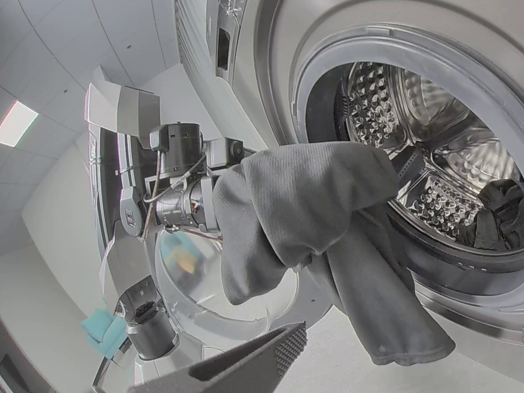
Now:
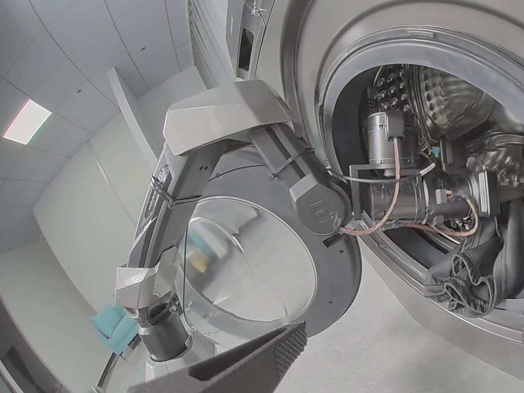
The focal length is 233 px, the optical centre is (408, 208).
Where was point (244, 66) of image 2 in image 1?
[223, 66]
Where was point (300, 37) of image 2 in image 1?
[273, 37]
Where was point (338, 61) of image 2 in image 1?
[307, 59]
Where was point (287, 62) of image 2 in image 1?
[261, 60]
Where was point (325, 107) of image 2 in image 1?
[298, 105]
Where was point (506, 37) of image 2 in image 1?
[461, 32]
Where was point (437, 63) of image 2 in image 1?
[395, 60]
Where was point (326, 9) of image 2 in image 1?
[295, 8]
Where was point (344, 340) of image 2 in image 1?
[330, 339]
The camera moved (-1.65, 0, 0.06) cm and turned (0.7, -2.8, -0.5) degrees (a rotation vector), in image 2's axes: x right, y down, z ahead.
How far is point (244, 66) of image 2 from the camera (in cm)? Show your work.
In image 1: (223, 66)
Lens distortion: too large to triangulate
Depth by eye ≈ 28.9 cm
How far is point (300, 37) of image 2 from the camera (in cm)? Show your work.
In image 1: (273, 37)
Lens distortion: too large to triangulate
Depth by eye ≈ 18.2 cm
